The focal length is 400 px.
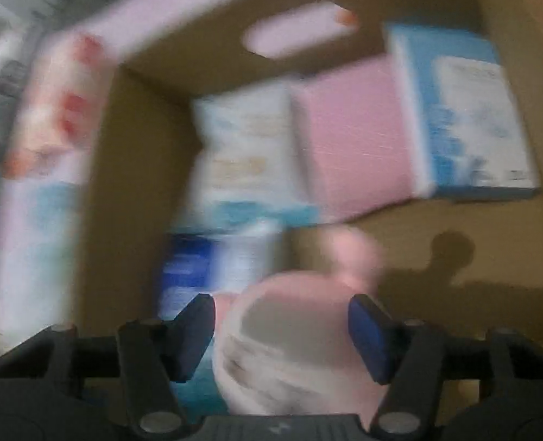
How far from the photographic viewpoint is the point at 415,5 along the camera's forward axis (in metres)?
0.235

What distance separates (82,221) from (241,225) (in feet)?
0.370

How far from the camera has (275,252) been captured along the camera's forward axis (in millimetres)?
276

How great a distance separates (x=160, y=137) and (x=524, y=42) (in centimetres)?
27.3

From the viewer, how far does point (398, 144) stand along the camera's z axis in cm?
23.9

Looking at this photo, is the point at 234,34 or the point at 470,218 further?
the point at 234,34

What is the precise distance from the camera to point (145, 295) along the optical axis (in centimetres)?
28.0

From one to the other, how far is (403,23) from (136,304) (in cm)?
27.5

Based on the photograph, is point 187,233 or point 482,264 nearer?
point 482,264

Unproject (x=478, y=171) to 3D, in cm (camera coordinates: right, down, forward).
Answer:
(11.4, -2.6, 20.2)

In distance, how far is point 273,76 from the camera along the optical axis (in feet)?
1.024

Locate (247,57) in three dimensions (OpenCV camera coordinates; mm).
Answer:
(-19, -125, 293)

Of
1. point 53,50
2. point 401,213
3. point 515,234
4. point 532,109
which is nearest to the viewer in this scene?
point 532,109

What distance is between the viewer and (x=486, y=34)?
229 mm

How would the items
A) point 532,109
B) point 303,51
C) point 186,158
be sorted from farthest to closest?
point 186,158
point 303,51
point 532,109

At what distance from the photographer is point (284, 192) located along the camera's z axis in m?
0.282

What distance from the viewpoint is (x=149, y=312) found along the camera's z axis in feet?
0.917

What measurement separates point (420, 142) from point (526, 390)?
17.0 cm

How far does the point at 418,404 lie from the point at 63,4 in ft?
10.754

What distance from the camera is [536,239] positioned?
0.670 feet

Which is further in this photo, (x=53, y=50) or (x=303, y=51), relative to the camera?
(x=53, y=50)

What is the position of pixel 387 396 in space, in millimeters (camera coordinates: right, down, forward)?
(20, 31, 64)

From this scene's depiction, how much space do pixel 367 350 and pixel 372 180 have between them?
0.532 ft
